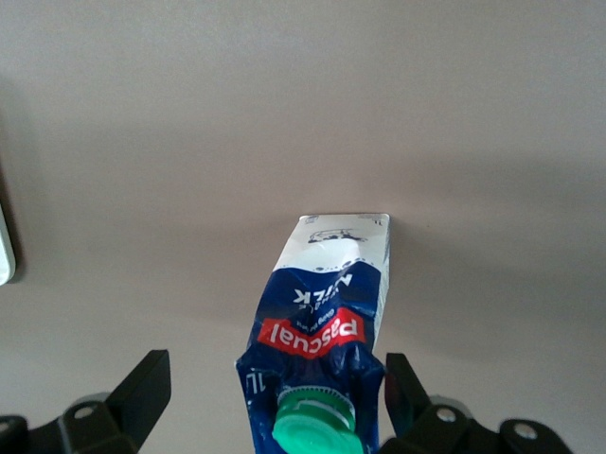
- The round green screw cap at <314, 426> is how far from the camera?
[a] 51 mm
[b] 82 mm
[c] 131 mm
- c
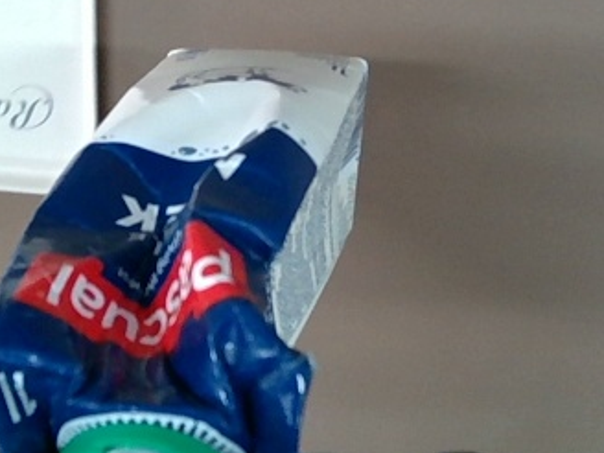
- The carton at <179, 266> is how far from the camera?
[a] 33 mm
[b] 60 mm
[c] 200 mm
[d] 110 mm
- d
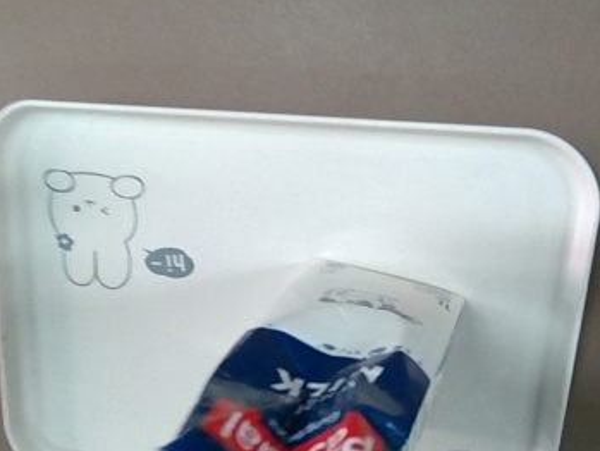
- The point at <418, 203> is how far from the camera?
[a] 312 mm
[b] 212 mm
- a
